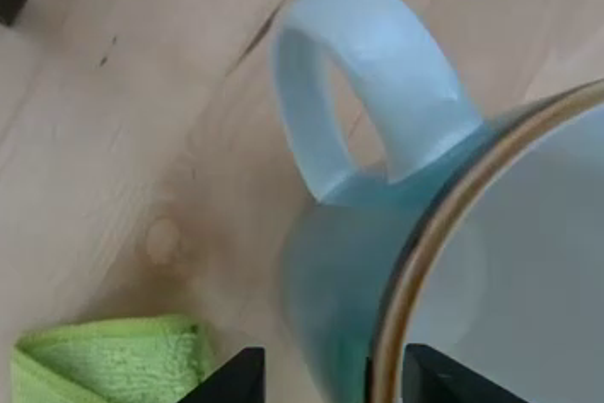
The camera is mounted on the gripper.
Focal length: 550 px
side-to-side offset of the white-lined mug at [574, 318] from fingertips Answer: I'd say 68 millimeters to the right.
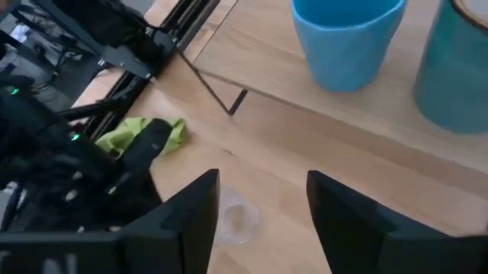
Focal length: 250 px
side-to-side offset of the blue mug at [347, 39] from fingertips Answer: I'd say 67 millimeters to the right.
